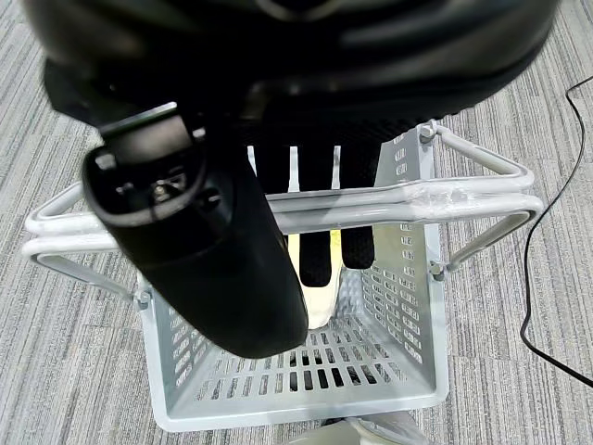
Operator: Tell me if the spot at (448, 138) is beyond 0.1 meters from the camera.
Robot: Yes.
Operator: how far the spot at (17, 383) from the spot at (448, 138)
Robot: Approx. 0.904 meters.
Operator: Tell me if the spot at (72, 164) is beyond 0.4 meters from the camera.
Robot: Yes.
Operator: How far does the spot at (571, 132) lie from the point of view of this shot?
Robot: Approx. 0.762 meters.
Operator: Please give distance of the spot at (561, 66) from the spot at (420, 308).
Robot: Approx. 1.058 meters.
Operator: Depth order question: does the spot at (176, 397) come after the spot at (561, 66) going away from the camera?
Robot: No.
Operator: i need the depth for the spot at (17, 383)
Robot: Approx. 0.588 meters.
